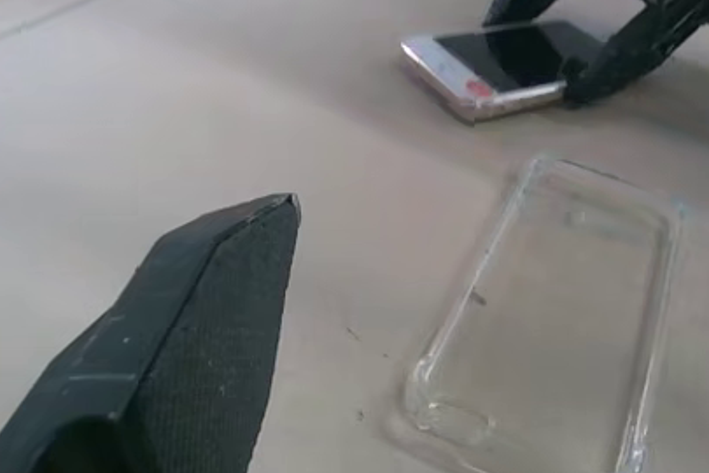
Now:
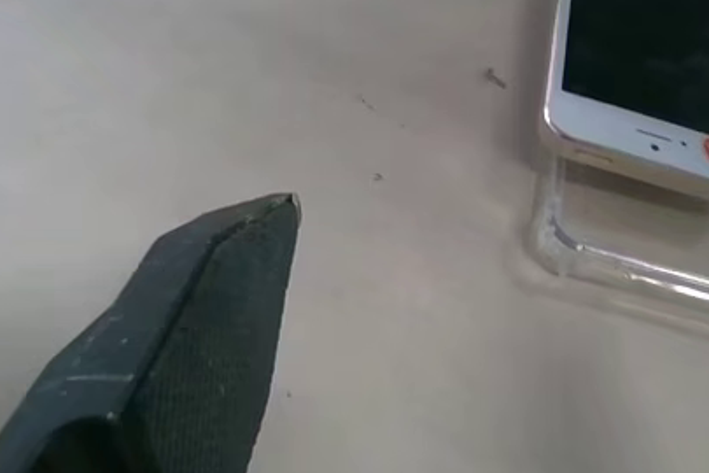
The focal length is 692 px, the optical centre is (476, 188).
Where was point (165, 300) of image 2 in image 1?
on the gripper
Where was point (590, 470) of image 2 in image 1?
out of view
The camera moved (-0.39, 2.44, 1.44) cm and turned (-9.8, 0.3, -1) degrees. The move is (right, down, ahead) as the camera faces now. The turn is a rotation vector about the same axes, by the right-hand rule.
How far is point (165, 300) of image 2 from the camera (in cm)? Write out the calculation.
Same point in image 1: it moves with the camera, so can't triangulate
Depth ≈ 6.5 cm
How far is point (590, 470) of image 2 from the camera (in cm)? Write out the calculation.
Same point in image 1: out of view, so can't triangulate
Depth ≈ 11.8 cm
